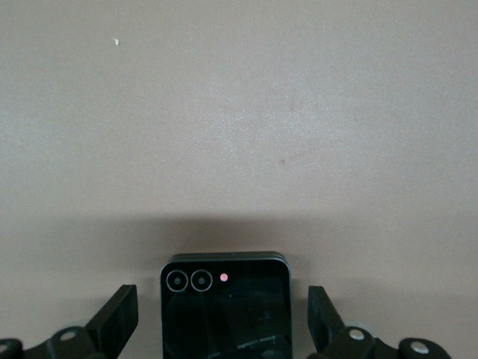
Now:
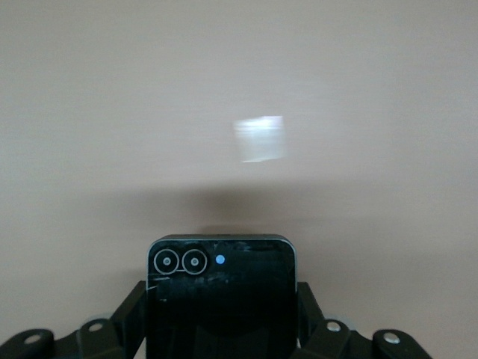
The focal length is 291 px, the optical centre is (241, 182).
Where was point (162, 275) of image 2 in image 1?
moved
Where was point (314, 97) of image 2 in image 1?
out of view
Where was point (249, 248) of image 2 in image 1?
moved
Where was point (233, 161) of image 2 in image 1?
out of view
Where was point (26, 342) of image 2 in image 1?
on the gripper
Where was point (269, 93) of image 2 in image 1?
out of view
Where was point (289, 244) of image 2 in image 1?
moved
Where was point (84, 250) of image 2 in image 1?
[433, 91]
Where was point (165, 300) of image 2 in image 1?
moved
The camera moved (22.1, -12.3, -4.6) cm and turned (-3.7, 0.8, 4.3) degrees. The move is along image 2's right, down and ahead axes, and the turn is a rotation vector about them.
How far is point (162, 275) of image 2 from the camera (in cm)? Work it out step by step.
Match in image 1: it moved, so can't triangulate
Depth ≈ 13.2 cm
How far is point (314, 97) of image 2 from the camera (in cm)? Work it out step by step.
Match in image 1: out of view, so can't triangulate
Depth ≈ 20.5 cm
